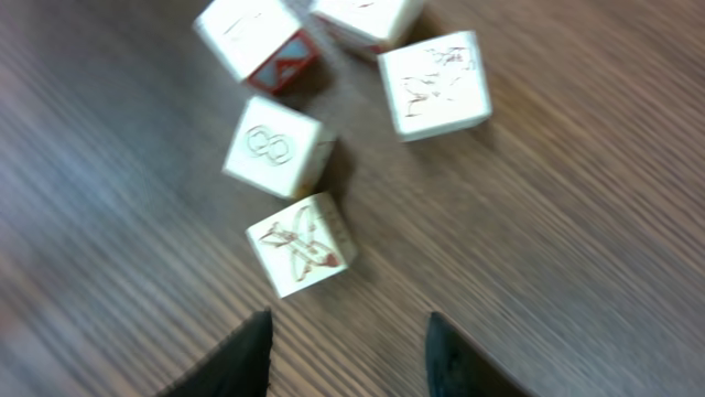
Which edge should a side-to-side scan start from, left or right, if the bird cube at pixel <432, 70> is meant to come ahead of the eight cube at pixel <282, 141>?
right
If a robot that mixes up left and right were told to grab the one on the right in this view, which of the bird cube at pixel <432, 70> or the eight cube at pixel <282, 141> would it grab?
the eight cube
